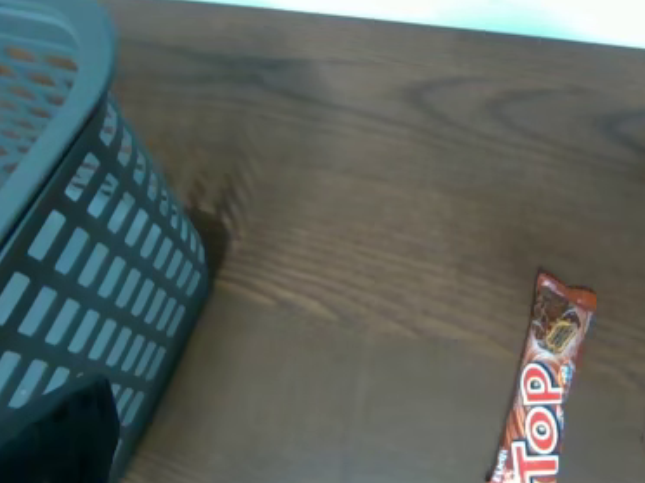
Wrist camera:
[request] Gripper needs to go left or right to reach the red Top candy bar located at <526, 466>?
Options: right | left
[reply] right
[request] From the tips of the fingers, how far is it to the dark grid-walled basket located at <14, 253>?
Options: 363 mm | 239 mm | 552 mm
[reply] 239 mm
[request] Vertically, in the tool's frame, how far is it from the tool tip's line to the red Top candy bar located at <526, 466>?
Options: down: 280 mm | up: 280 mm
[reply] down: 280 mm
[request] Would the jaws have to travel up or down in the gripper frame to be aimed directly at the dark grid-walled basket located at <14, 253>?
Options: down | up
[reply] down
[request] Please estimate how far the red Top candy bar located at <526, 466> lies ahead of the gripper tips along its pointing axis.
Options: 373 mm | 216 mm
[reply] 216 mm
